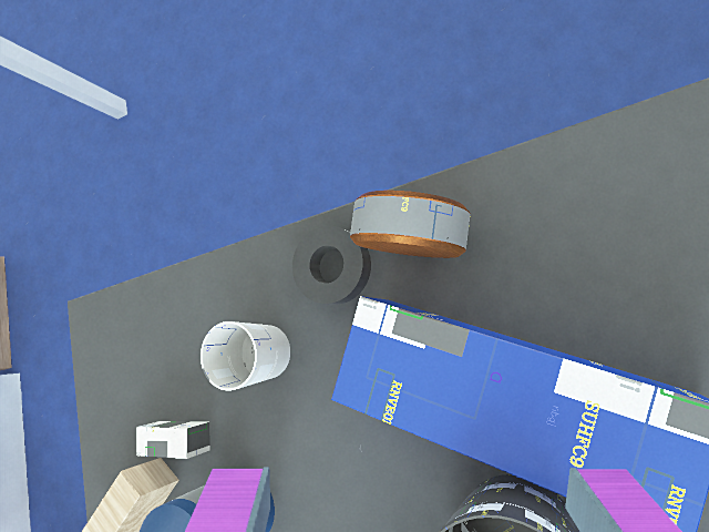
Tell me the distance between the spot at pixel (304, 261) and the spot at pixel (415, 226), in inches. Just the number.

5

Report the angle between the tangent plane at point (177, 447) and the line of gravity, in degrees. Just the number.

90

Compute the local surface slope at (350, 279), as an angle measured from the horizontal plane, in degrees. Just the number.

1

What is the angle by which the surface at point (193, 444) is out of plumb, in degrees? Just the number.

1

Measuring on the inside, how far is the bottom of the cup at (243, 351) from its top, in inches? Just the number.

2

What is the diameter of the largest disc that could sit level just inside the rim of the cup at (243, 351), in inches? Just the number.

2

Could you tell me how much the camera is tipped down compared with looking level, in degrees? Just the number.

66

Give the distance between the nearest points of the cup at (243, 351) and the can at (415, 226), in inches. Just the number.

4

